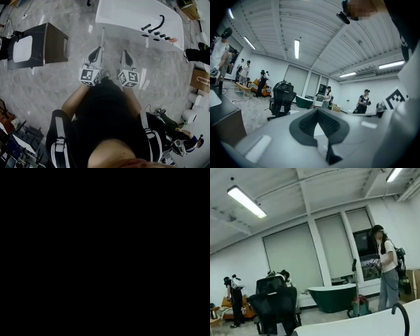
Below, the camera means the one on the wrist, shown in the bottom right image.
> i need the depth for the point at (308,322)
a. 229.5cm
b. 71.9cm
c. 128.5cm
a
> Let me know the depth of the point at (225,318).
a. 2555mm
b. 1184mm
a
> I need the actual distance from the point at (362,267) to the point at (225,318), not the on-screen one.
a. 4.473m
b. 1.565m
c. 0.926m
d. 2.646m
a
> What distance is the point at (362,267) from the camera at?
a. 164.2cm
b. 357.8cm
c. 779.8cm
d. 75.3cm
b
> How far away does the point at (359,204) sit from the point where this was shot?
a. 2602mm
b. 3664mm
b
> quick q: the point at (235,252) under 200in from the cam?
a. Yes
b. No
a
